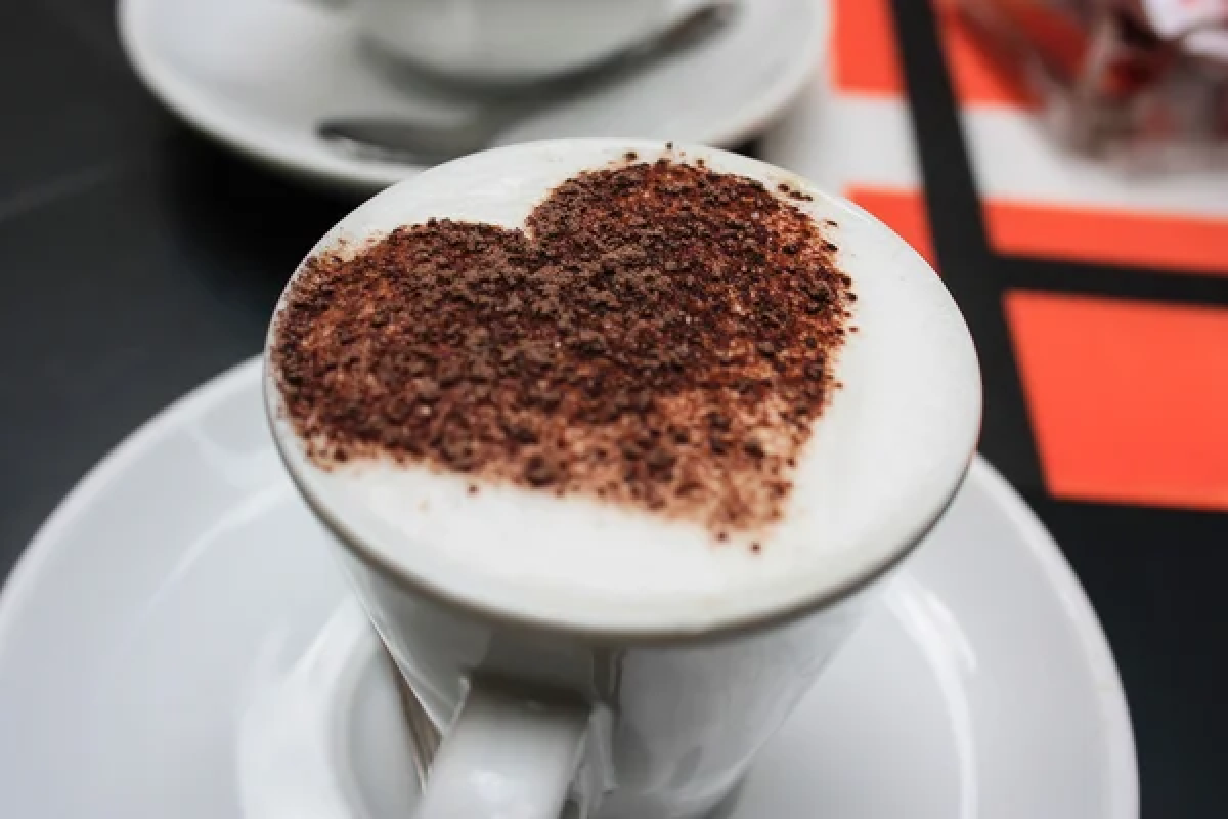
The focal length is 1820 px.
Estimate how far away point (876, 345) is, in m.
0.220
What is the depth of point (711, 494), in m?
0.200
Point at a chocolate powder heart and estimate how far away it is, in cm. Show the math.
Location: (580, 345)
Edges: (273, 357), (842, 332)
Size in pixels = √((842 - 273)² + (357 - 332)²) = 570 px
Real size ≈ 6.7 cm
Depth = focal length · real size / size in pixels = 1820 · 6.7 / 570 = 21.4 cm
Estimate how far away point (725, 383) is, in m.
0.211
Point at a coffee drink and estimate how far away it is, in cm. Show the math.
Location: (619, 388)
Edges: (275, 363), (975, 412)
Size in pixels = √((975 - 275)² + (412 - 363)²) = 702 px
Real size ≈ 8.1 cm
Depth = focal length · real size / size in pixels = 1820 · 8.1 / 702 = 21.0 cm
